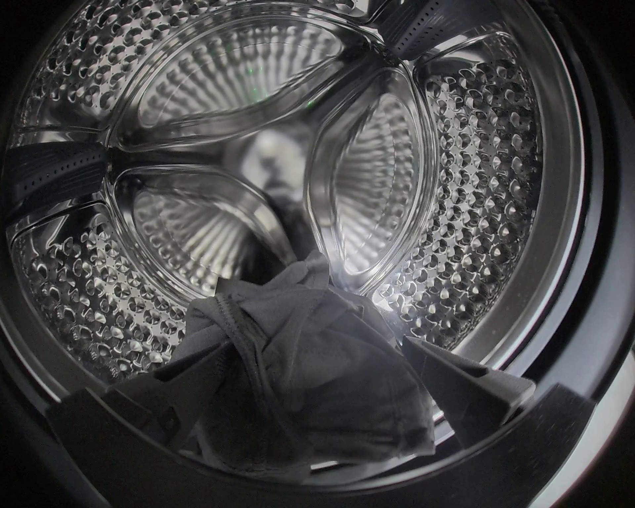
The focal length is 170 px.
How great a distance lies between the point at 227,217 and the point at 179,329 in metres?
0.167

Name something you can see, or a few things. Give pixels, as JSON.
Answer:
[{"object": "dark garment", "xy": [311, 403]}]

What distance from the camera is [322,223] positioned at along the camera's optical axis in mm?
221

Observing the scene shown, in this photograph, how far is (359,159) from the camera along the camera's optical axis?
0.696 feet

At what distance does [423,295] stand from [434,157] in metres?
0.210

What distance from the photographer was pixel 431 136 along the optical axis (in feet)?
0.645

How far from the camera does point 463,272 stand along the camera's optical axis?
0.579ft

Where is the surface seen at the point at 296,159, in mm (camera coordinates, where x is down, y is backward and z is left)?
(-109, -183, 25)

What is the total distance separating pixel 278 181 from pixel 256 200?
0.117 feet

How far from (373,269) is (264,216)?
179mm

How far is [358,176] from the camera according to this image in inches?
8.62

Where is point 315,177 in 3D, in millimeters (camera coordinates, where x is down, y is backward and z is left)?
(-92, -196, 2)

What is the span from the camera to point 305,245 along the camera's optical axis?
22.5 centimetres

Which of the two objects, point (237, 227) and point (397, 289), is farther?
point (397, 289)

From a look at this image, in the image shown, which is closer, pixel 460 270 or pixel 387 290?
pixel 460 270

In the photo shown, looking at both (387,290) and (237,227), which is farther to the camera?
(387,290)

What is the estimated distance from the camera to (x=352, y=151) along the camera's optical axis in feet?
0.672

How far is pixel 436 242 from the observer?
0.226m
